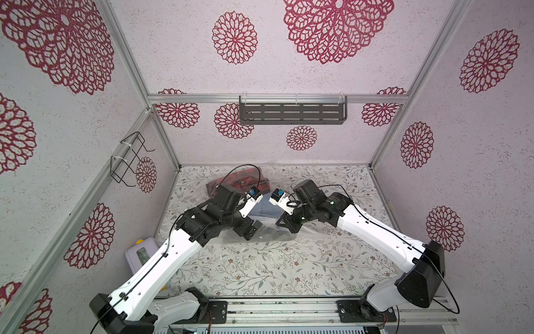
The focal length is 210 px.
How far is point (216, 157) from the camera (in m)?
1.231
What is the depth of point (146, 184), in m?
0.976
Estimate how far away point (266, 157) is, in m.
1.247
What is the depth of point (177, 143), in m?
1.154
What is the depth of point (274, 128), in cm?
109.5
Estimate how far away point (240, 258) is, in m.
0.890
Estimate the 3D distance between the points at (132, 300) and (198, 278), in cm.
47.4
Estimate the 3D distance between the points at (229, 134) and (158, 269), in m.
0.830
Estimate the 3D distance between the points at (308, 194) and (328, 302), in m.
0.479
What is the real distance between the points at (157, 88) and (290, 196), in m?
0.772
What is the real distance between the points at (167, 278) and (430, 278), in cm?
53.5
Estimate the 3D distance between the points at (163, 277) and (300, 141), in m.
0.950
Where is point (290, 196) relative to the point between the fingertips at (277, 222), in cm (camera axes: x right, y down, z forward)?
3.9, -10.1, -8.6
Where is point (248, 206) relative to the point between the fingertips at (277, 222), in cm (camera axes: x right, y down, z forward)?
-9.4, -7.2, -14.1
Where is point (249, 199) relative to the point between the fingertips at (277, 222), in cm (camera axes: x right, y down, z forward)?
-9.0, -9.6, -15.1
